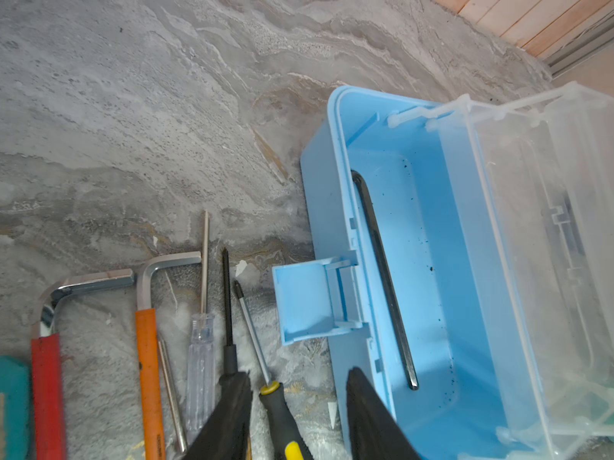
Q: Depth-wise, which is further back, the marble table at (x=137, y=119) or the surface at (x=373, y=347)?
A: marble table at (x=137, y=119)
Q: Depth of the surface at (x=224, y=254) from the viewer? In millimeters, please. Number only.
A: 193
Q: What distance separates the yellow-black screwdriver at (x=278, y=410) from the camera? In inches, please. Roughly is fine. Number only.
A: 7
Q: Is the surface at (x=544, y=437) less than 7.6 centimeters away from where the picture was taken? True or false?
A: false
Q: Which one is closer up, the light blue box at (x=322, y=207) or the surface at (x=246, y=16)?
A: light blue box at (x=322, y=207)
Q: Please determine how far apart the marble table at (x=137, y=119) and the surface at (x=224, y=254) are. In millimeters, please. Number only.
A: 114
